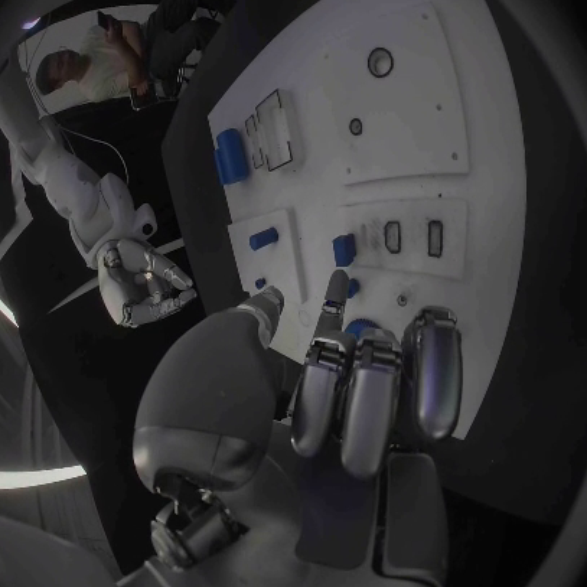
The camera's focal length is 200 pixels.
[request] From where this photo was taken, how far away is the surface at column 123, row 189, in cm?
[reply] 21.7 centimeters
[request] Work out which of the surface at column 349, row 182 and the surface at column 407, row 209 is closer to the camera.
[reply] the surface at column 407, row 209
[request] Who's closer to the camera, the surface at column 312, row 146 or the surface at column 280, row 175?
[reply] the surface at column 312, row 146
